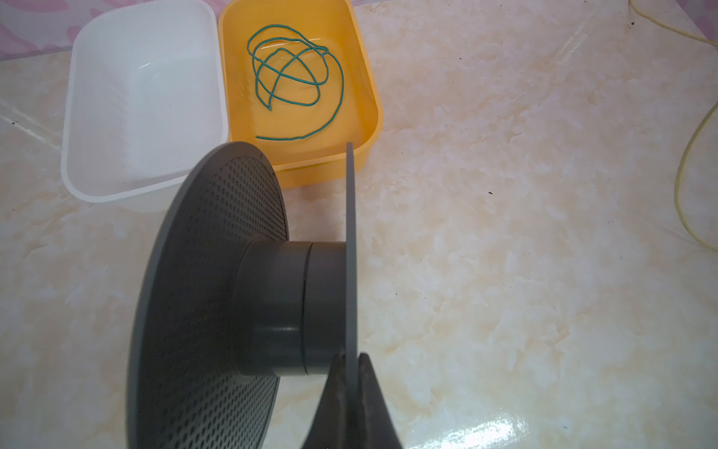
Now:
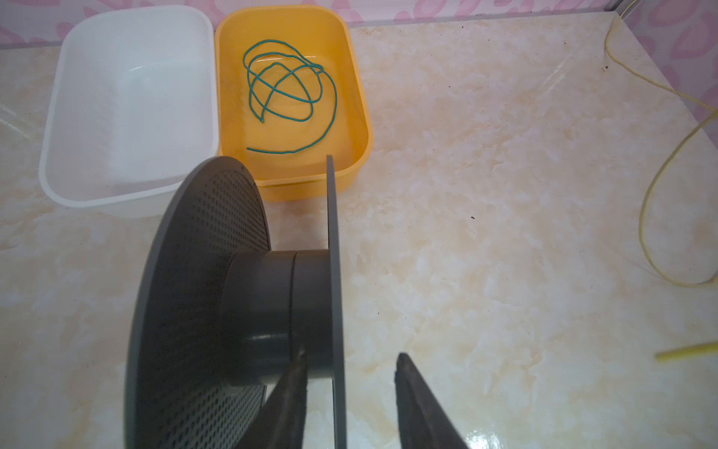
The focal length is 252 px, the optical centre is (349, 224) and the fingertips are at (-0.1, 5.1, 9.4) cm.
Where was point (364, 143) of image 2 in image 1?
[373, 123]
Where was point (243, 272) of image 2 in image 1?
[258, 261]
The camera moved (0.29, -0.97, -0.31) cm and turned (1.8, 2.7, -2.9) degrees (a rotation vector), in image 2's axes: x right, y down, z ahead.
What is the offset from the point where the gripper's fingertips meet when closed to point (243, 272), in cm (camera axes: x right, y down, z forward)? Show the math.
Same point in image 1: (258, 261)
Lens distortion: small
Corrected for the turn = (258, 261) rotated by (-1.8, -2.7, 2.9) degrees = (242, 265)
Parallax in y = 265 - 272 = -7 px, too small to triangulate
Estimated depth ≈ 12.8 cm
Right of the camera = (x - centre x) · depth / focal length = (243 - 349) · 12.8 / 252 = -5.4 cm
Down from the camera = (y - centre y) · depth / focal length = (272 - 224) · 12.8 / 252 = 2.4 cm
From the fingertips = (right, down, depth) - fingertips = (-5.4, 2.4, 12.8) - (-0.1, 5.1, 9.4) = (-5.3, -2.7, 3.4) cm
Between the fingers? no
